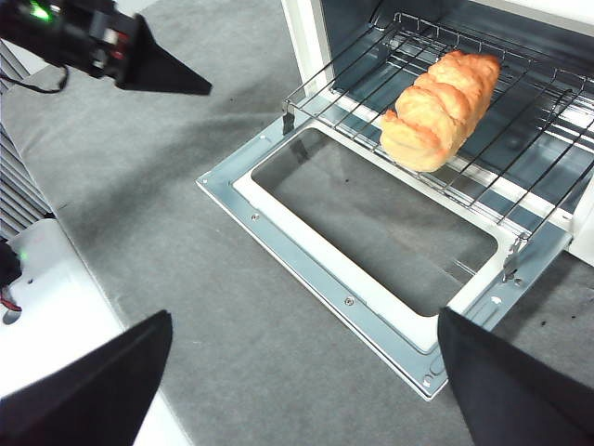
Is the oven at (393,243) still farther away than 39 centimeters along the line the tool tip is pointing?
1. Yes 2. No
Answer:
2
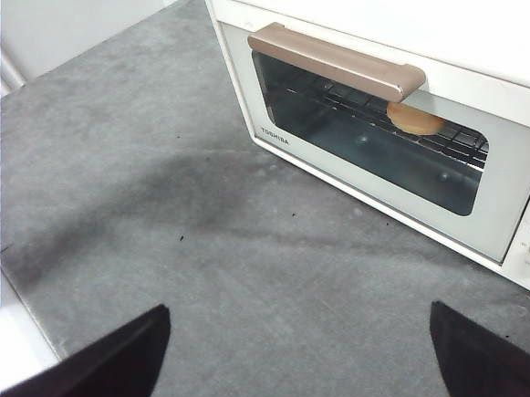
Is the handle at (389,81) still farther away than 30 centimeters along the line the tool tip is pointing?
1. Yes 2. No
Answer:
2
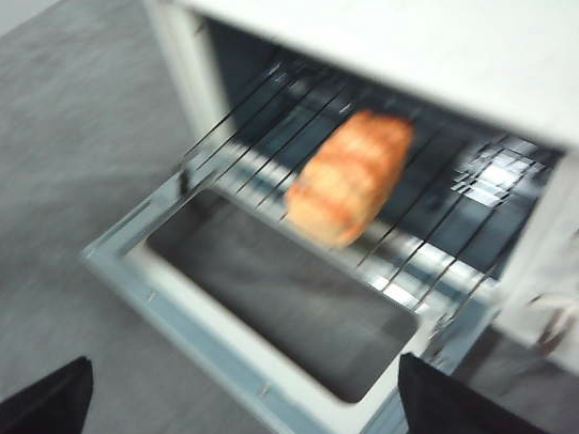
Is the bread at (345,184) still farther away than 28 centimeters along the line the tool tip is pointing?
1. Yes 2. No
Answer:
2
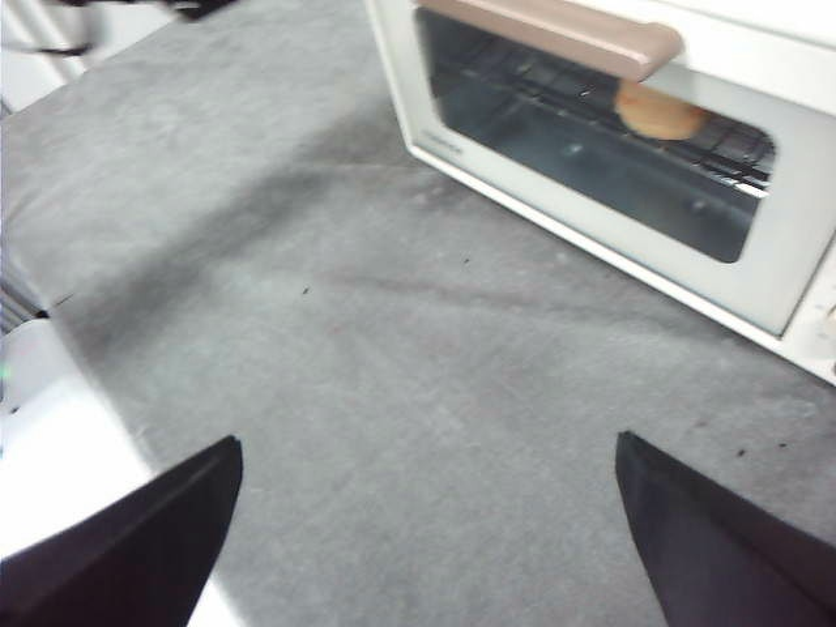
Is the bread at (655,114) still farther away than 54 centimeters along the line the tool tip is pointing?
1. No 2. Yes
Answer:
1
